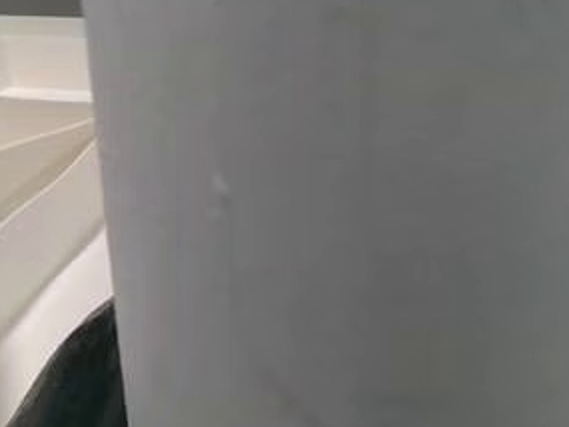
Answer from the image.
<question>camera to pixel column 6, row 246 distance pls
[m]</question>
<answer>0.283 m</answer>
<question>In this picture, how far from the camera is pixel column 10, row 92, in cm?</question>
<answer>48.1 cm</answer>
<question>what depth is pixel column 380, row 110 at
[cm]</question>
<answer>4.9 cm</answer>
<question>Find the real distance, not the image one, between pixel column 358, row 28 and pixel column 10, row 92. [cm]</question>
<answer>46.9 cm</answer>
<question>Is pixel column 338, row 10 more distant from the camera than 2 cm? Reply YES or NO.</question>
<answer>YES</answer>
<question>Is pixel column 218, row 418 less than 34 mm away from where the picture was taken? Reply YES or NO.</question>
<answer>NO</answer>
